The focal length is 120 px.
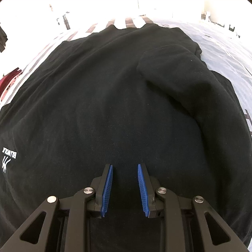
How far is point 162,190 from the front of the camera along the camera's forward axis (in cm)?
7.0

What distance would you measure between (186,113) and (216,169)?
3.09 inches

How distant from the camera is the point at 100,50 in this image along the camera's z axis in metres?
0.24

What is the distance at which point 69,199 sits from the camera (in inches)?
2.50

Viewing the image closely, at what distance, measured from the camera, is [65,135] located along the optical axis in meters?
0.15

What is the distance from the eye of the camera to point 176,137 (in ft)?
0.43

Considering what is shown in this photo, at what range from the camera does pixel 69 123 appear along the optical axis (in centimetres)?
15.9

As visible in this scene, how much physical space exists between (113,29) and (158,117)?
42.3 cm

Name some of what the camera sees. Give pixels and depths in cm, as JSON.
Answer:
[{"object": "black sweatshirt", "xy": [104, 97], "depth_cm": 17.2}]

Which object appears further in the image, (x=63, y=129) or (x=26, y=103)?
(x=26, y=103)

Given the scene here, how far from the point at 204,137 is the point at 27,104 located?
321 millimetres

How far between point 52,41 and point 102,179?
801 millimetres

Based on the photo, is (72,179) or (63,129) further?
(63,129)

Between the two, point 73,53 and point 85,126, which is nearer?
point 85,126

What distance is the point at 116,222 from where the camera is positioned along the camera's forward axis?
0.309ft

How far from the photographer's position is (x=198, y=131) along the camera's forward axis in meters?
0.13

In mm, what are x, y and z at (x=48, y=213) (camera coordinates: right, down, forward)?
(-42, 46, 45)

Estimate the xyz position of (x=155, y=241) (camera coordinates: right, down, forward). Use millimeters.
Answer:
(29, 108, 78)
